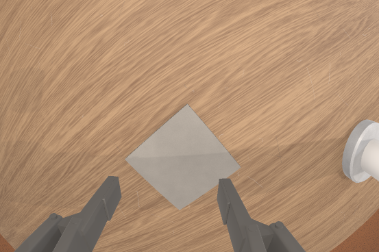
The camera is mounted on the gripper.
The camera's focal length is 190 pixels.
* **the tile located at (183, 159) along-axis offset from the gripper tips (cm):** 5.0
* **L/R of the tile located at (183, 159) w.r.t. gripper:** right
